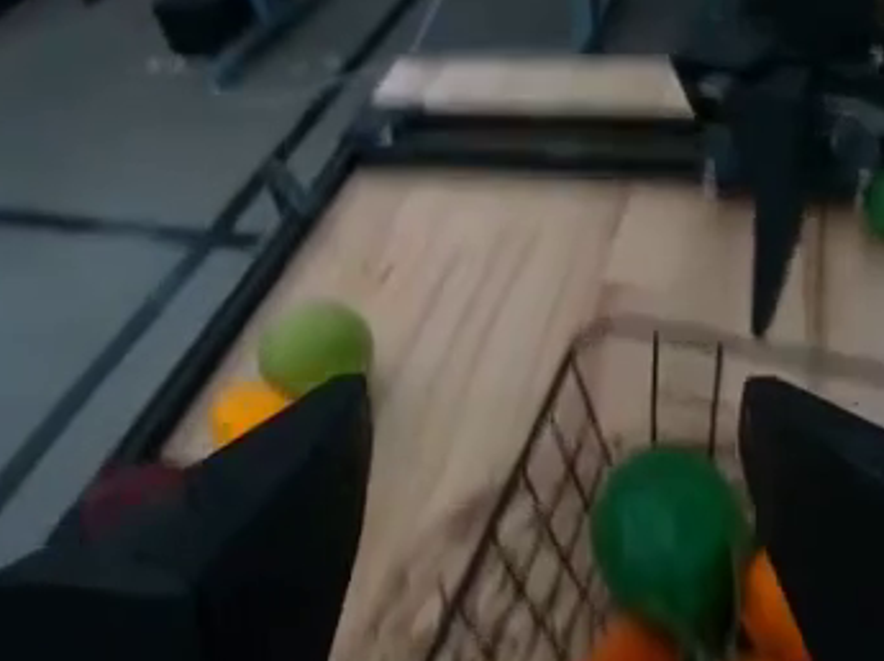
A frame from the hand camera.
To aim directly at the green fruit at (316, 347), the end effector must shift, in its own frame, down.
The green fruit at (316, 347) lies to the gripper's left.
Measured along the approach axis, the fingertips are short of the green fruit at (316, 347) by 13.8 inches.
